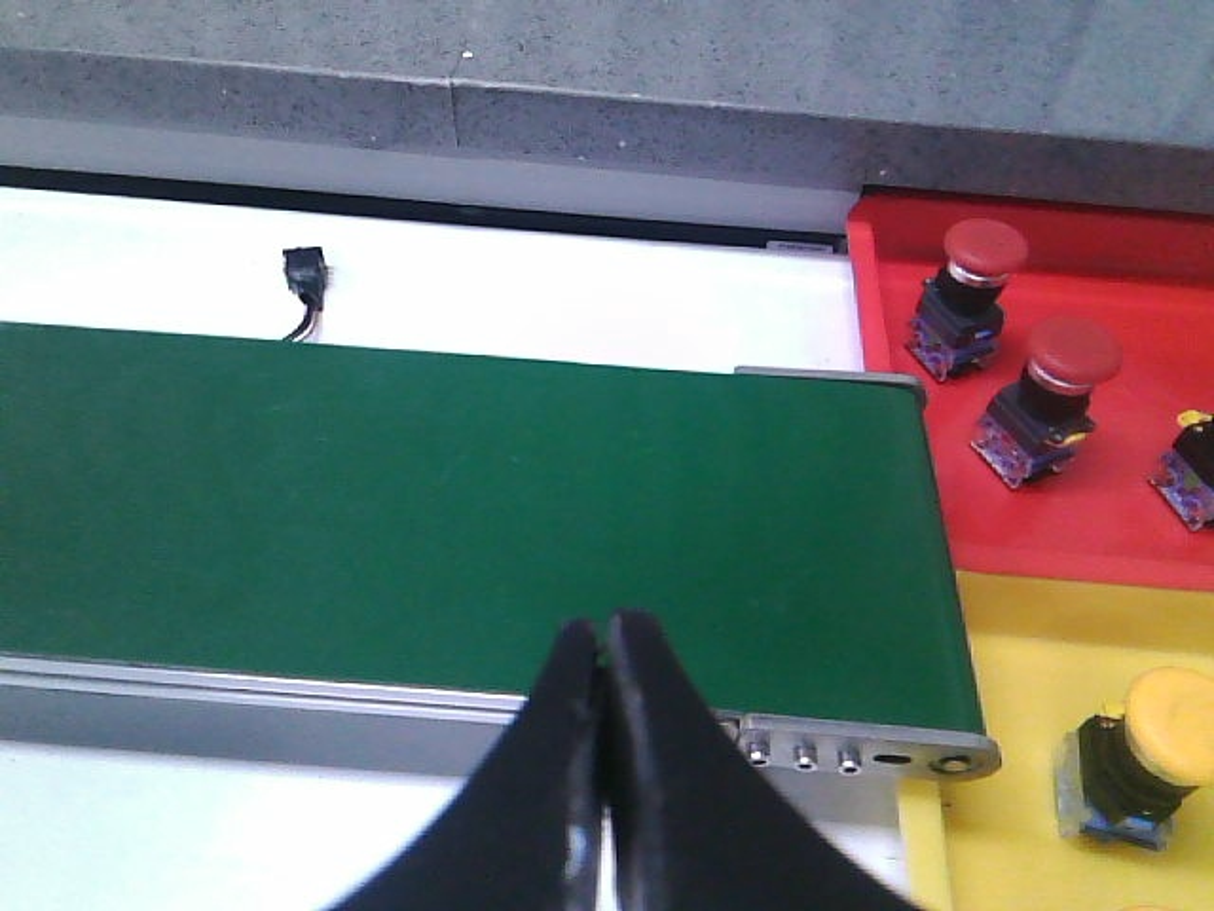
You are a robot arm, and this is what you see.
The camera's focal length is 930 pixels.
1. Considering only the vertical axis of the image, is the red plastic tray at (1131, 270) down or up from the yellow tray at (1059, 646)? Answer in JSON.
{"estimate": "up"}
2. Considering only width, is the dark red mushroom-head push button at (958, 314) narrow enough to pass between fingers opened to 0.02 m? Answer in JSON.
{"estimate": false}
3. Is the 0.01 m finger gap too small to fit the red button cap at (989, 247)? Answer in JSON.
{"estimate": true}
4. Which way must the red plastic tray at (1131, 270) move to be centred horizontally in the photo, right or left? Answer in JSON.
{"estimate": "left"}
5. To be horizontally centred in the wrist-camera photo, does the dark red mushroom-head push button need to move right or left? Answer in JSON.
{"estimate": "left"}
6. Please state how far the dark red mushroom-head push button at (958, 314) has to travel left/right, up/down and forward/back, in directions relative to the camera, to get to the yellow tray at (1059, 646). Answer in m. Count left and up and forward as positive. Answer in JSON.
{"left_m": -0.013, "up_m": -0.144, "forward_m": -0.071}
